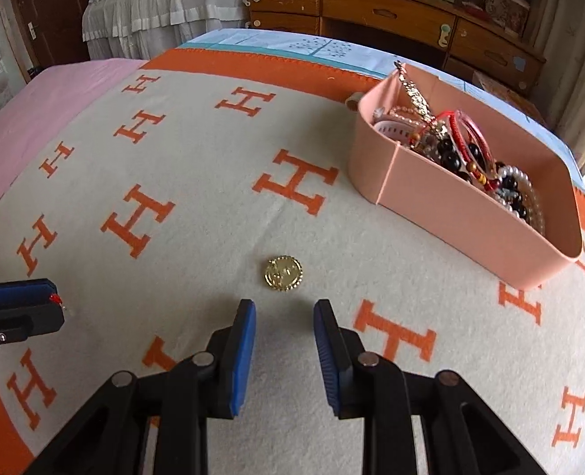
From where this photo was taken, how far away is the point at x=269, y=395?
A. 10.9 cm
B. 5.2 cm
A
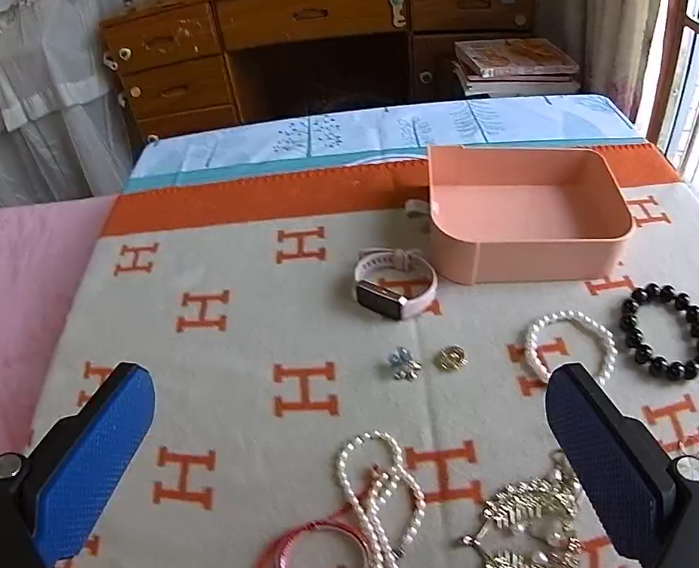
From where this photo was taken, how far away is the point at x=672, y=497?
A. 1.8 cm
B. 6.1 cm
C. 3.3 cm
B
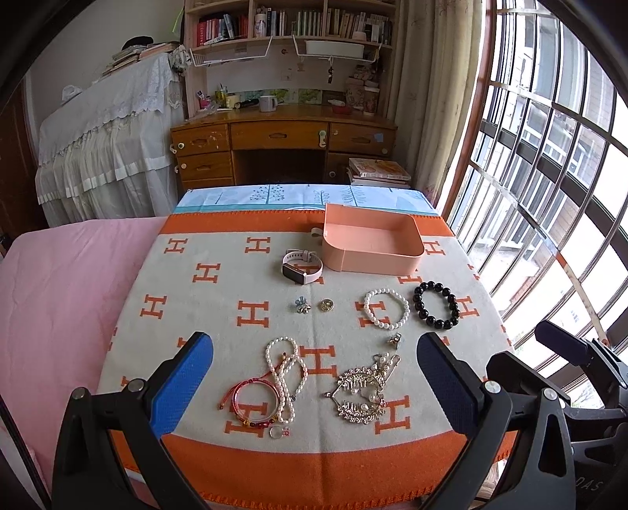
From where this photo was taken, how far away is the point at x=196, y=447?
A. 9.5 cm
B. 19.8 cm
B
